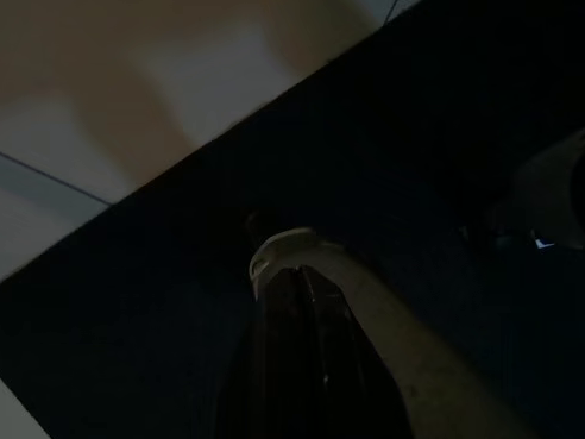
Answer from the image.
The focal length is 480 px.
- what is distance of pixel (188, 162) to the camera
Report lengths in centimeters.
- 60.9 centimetres
- What's the depth to pixel (143, 356), in centimeters?
- 63.1 centimetres
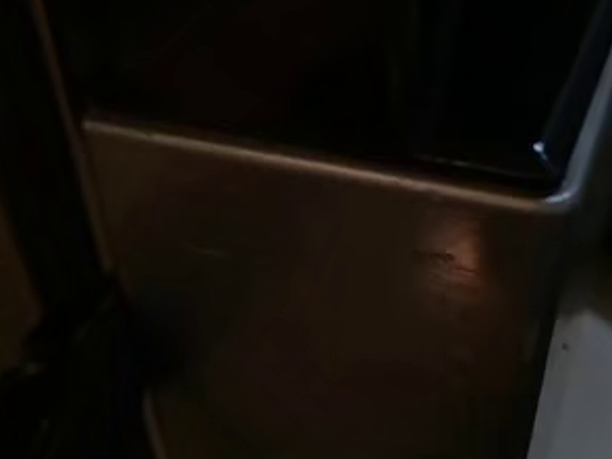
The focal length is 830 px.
- what is distance of pixel (270, 360) to the camera
Report lengths in centimeters.
- 10.8 centimetres
- What's the depth to pixel (515, 298), in centimeters?
- 9.0 centimetres
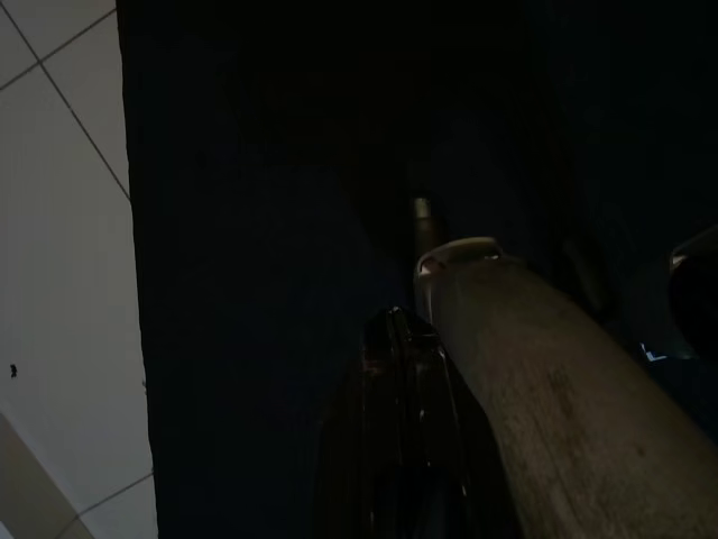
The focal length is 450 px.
- what is distance of pixel (369, 387) to the camera
Report lengths in centimeters.
- 7.7 centimetres
- What's the depth to pixel (154, 401), in centimeters?
- 70.4 centimetres
